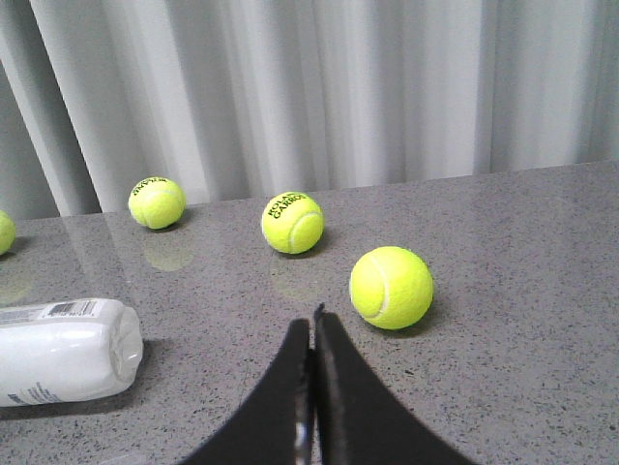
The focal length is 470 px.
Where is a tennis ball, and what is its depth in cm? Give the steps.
Position in the image: (390, 278)
Endpoints: (349, 287), (432, 287)
Apparent size = 432 - 349 = 83 px
Physical size ≈ 6.5 cm
Depth = focal length · physical size / apparent size = 470 · 6.5 / 83 = 36.8 cm
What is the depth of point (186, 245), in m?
0.579
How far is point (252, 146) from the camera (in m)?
0.691
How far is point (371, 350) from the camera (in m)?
0.374
